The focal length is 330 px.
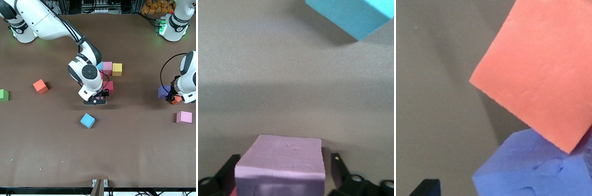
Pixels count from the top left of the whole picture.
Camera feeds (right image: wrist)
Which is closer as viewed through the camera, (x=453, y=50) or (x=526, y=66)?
(x=526, y=66)

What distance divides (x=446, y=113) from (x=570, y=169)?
119 mm

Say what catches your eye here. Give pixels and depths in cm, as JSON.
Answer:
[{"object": "orange cube", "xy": [558, 68], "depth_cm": 13.9}]

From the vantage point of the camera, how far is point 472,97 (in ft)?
0.758

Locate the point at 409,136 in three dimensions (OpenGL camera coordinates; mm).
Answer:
(-61, -29, -263)

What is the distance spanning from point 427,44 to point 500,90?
99 mm

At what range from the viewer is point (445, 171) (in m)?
0.259

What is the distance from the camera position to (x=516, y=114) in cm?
15.3

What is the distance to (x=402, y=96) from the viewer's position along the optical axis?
0.837 feet

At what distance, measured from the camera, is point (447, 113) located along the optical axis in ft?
0.799

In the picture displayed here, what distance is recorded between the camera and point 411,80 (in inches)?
9.76

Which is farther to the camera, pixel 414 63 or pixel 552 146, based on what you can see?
pixel 414 63

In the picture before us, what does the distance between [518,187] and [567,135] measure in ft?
0.127

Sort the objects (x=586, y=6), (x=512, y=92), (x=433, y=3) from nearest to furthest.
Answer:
(x=586, y=6)
(x=512, y=92)
(x=433, y=3)

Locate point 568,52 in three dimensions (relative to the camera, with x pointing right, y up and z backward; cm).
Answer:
(3.2, 1.9, -13.5)

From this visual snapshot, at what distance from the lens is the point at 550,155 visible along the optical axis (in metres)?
0.159

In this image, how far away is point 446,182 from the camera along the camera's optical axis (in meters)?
0.262

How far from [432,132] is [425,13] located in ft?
0.281
